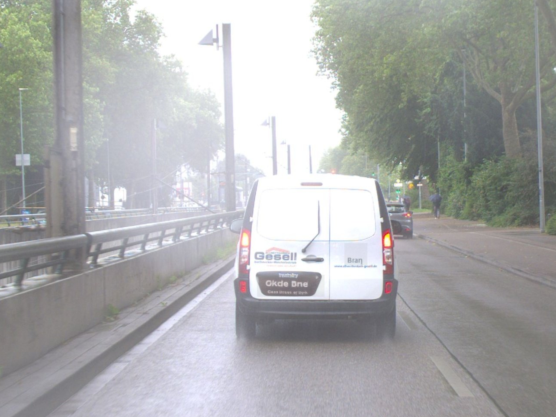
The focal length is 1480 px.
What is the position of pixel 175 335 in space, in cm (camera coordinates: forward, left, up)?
(1490, 103, -126)

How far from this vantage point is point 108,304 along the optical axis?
16184mm

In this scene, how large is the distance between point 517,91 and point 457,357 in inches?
2332

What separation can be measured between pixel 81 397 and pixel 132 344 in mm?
2890

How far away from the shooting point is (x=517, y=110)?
239 feet

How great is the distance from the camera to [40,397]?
410 inches

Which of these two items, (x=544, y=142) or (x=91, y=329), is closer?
(x=91, y=329)

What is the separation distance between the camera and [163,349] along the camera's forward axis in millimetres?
14971

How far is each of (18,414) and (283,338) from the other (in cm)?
680

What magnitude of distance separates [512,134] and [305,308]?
2423 inches

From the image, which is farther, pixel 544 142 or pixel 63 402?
pixel 544 142

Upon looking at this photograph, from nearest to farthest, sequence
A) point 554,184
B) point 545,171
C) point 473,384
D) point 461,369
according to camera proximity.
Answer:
1. point 473,384
2. point 461,369
3. point 554,184
4. point 545,171

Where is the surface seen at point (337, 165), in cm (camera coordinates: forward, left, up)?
(1504, -60, 44)

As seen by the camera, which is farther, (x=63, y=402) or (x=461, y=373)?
(x=461, y=373)

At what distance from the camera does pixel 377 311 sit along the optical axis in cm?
1502

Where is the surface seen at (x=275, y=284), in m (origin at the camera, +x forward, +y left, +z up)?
(14.95, 0.02, -0.77)

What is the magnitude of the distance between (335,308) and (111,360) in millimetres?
2825

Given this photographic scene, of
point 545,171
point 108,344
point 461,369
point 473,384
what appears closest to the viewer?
point 473,384

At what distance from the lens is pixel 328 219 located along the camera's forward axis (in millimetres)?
15043

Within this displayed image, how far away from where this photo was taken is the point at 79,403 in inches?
434

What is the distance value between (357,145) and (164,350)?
9.31 feet

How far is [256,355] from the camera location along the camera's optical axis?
15.0 m

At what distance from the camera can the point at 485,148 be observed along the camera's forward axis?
3035 inches
